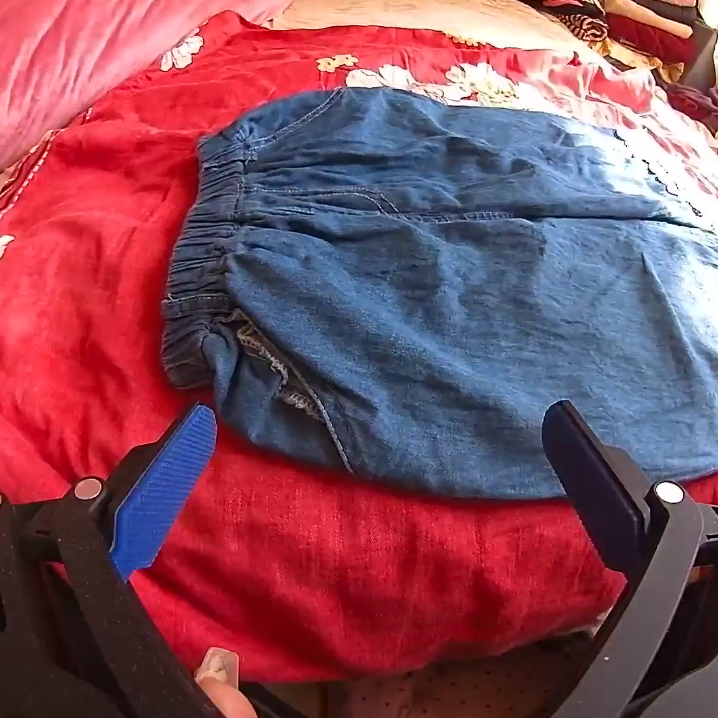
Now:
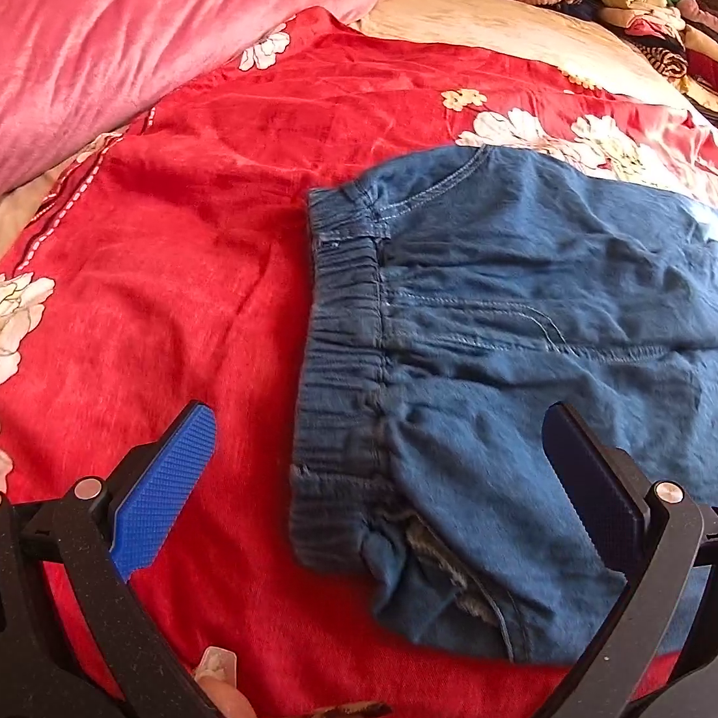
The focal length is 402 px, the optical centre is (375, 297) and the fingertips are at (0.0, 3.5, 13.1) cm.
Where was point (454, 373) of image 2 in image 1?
[286, 227]
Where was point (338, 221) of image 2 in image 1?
[217, 154]
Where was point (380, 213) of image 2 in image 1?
[250, 145]
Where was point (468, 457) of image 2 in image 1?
[283, 270]
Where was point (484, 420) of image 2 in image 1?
[311, 259]
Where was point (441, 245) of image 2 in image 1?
[290, 154]
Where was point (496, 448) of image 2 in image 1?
[314, 270]
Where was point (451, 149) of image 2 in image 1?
[310, 94]
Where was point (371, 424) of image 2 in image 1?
[216, 260]
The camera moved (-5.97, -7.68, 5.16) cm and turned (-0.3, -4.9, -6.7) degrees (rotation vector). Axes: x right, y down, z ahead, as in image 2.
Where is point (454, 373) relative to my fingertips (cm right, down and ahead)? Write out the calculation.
Same point in image 1: (286, 227)
Lens distortion: small
Corrected for the turn = (286, 227) rotated by (0.3, 4.9, 6.7) degrees = (330, 218)
Shift in y = 218 - 373 = -155 px
Pixels from centre = 218 - 297 = -79 px
Depth = (focal length × move down - pixels from centre × move ahead) / shift = (402 × (-7.68) - (-79) × 5.16) / (-155) = (-3087.36 - (-407.64)) / (-155) = -2679.72 / (-155) = 17.3 cm
Right of the camera ≈ 3.5 cm
Down from the camera ≈ 3.4 cm
Offset = (right, down, depth) - fingertips = (3.5, 3.4, 17.3) - (0.0, 3.5, 13.1) = (3.5, -0.1, 4.2) cm
Between the fingers? no
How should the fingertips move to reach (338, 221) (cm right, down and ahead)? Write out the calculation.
Same point in image 1: (217, 154)
Lens distortion: too large to triangulate
Depth by eye ≈ 22.7 cm
Right of the camera = (x - centre x) × depth / focal length = (338 - 375) × 22.7 / 402 = -2.1 cm
Down from the camera = (y - centre y) × depth / focal length = (221 - 297) × 22.7 / 402 = -4.3 cm
Offset = (right, down, depth) - fingertips = (-2.1, -4.3, 22.7) - (0.0, 3.5, 13.1) = (-2.1, -7.8, 9.6) cm
Between the fingers? no
